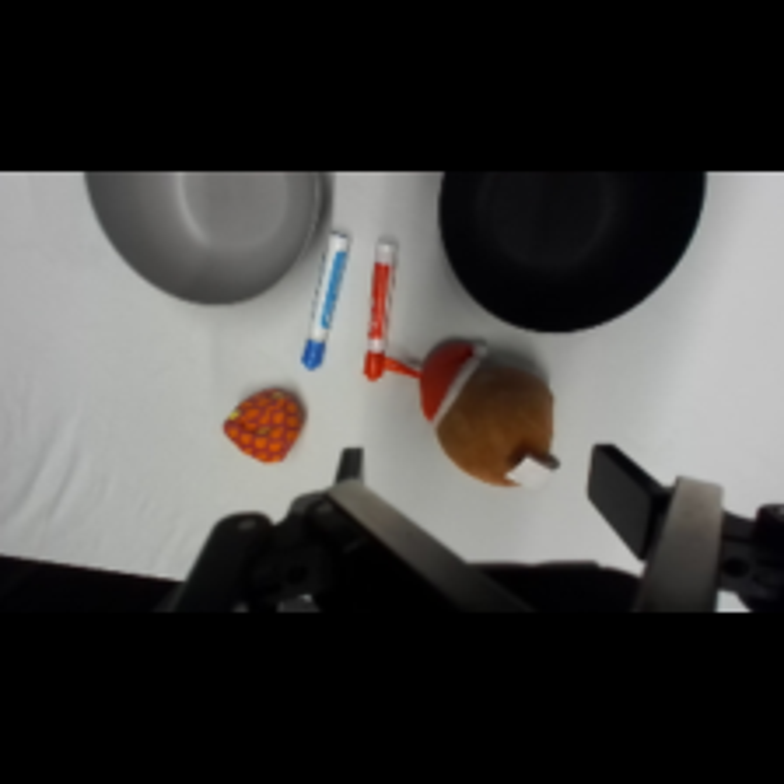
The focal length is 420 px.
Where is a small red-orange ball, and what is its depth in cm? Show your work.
Position in the image: (264, 421)
Endpoints: (244, 453), (290, 392)
Apparent size = √((290 - 244)² + (453 - 392)²) = 76 px
True size ≈ 7.1 cm
Distance from the camera = focal length × true size / apparent size = 420 × 7.1 / 76 = 39.2 cm
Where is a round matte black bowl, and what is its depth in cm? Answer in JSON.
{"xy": [572, 246], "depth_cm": 35.4}
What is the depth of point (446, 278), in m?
0.37
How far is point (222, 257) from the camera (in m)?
0.38
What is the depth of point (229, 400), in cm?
43.6
